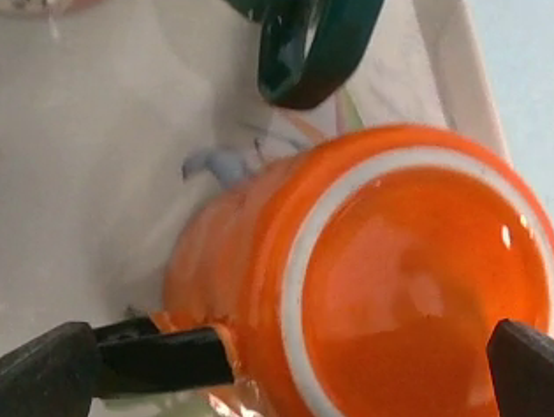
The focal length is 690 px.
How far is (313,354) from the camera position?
13.8 centimetres

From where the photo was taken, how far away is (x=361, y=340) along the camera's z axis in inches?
5.64

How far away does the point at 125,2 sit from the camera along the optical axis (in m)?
0.223

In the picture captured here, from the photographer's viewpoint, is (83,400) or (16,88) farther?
(16,88)

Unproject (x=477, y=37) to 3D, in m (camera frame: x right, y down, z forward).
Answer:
(0.071, -0.060, 0.246)

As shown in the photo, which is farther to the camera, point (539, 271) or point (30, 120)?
point (30, 120)

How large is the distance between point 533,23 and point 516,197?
14.7 cm

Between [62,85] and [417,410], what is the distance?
143 millimetres

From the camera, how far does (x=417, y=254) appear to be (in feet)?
0.492

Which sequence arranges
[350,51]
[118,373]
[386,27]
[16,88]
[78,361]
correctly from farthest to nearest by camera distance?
[386,27] > [16,88] > [350,51] > [118,373] > [78,361]

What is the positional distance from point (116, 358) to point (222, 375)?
2.6cm

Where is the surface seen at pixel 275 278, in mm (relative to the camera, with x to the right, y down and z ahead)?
(0, 14, 139)

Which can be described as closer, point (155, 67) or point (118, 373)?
point (118, 373)

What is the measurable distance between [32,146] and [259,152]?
0.231ft

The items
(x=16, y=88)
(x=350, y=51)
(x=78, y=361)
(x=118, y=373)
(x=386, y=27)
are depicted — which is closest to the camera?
(x=78, y=361)

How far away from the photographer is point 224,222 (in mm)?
173

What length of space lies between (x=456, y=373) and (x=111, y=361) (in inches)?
3.06

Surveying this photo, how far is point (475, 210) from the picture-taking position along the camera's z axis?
154 millimetres

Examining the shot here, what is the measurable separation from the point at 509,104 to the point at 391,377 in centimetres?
16.1

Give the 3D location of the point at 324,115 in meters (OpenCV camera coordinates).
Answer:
(0.016, -0.032, 0.240)

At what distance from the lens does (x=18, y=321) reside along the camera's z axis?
0.661 ft

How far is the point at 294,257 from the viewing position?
14.0 centimetres

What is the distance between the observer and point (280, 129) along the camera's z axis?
23.4 centimetres
